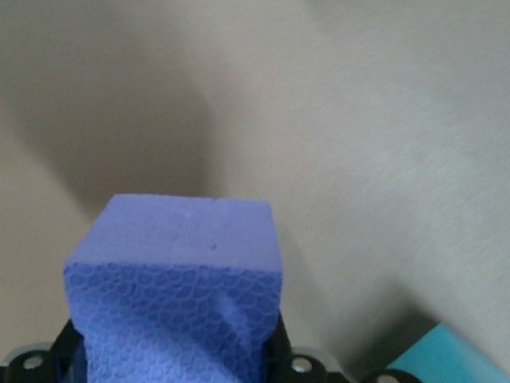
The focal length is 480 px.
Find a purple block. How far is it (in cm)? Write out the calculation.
Position in the image: (174, 278)
Edge pixels: (72, 320), (277, 320)
Span in the image = 277 - 72 = 205 px
True span ≈ 5.7 cm
Distance from the camera = focal length * true span / span in the image = 480 * 5.7 / 205 = 13.3 cm
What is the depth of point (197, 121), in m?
0.220
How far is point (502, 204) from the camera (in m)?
0.222
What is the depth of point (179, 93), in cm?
21.6
